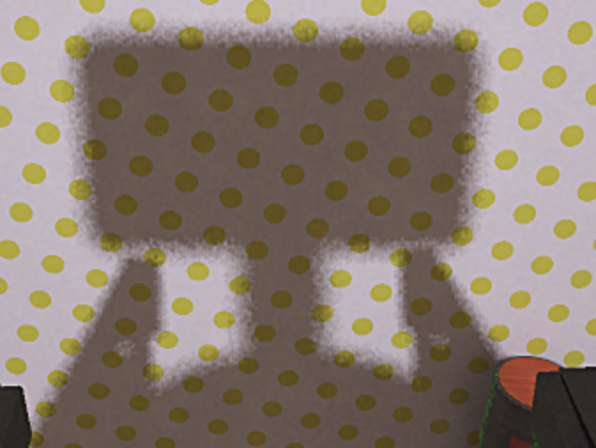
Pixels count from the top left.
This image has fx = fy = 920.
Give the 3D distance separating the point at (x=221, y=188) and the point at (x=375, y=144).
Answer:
3.5 cm
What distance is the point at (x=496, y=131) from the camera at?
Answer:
20.0 cm
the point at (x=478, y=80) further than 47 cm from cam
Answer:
no
